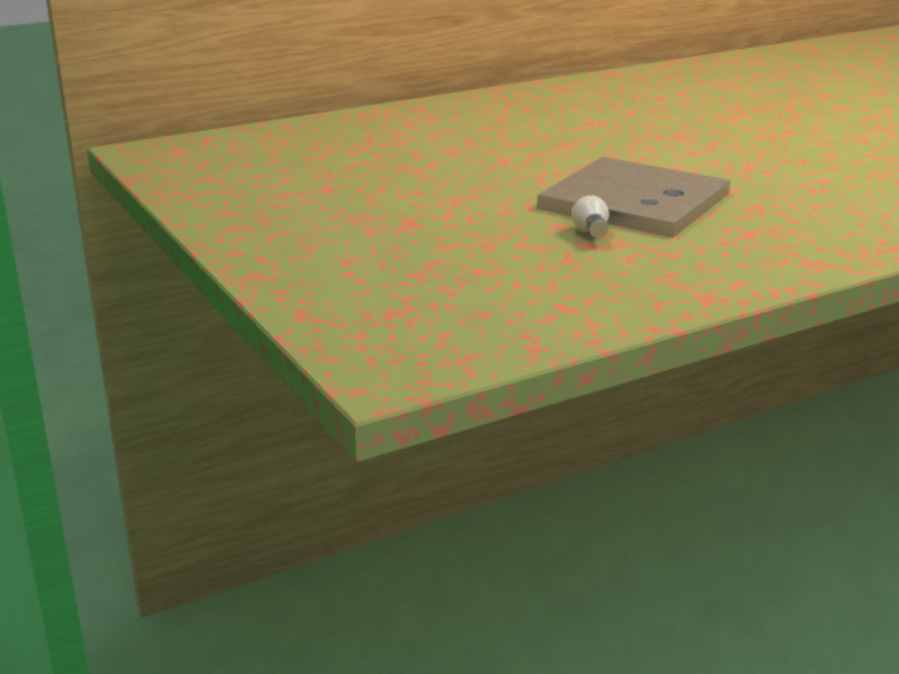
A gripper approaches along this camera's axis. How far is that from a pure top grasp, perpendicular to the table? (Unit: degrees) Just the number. 64
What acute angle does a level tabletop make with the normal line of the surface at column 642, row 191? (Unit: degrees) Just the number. 90
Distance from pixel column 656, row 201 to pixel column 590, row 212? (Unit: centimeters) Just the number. 9
